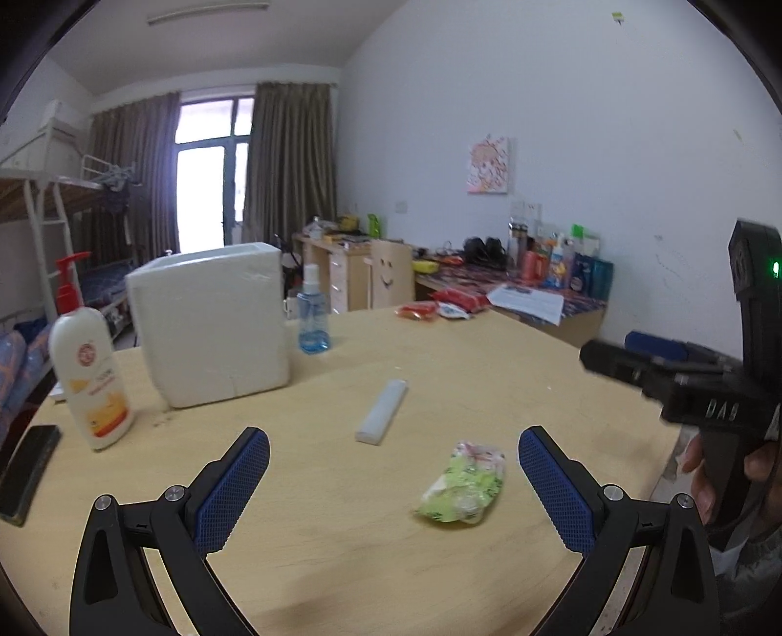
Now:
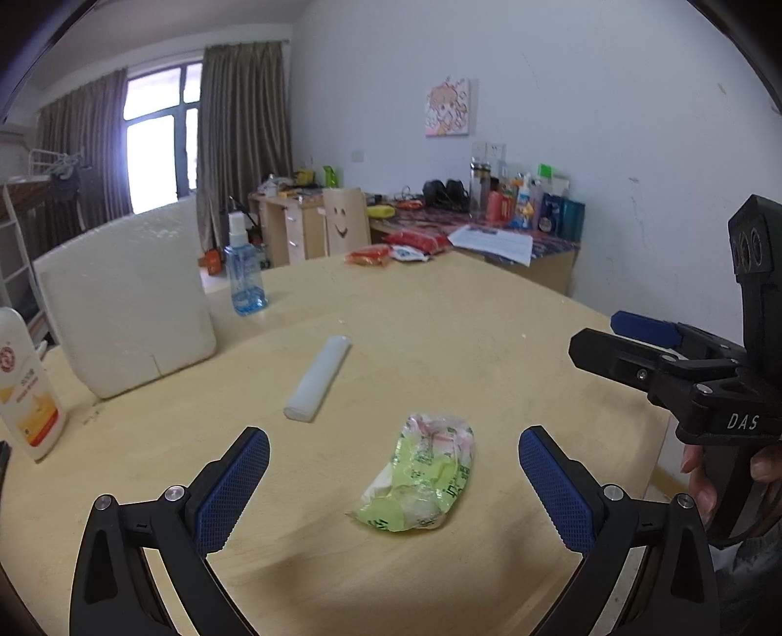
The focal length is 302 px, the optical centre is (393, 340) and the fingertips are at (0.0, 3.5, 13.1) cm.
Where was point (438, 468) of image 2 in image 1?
[480, 477]
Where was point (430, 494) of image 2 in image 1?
[475, 493]
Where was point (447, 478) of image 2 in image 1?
[487, 484]
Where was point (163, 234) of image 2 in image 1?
[258, 277]
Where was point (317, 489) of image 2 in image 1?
[384, 494]
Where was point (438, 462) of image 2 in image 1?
[480, 473]
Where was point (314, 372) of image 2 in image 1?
[379, 407]
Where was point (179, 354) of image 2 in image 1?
[256, 379]
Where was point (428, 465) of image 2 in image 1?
[473, 475]
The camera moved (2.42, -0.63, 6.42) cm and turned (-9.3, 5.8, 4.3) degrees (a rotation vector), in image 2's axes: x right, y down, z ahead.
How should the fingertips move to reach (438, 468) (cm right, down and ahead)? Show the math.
In image 1: (480, 477)
Lens distortion: too large to triangulate
Depth by eye ≈ 14.7 cm
Right of the camera ≈ 2.4 cm
Down from the camera ≈ 6.7 cm
From the fingertips = (right, down, depth) − fingertips = (2.4, 6.7, 14.7) − (0.0, 3.5, 13.1) = (2.4, 3.2, 1.6) cm
Between the fingers? no
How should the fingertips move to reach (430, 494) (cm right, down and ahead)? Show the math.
In image 1: (475, 493)
Lens distortion: too large to triangulate
Depth by eye ≈ 13.3 cm
Right of the camera ≈ 1.8 cm
Down from the camera ≈ 7.5 cm
From the fingertips = (right, down, depth) − fingertips = (1.8, 7.5, 13.3) − (0.0, 3.5, 13.1) = (1.8, 4.0, 0.2) cm
Between the fingers? no
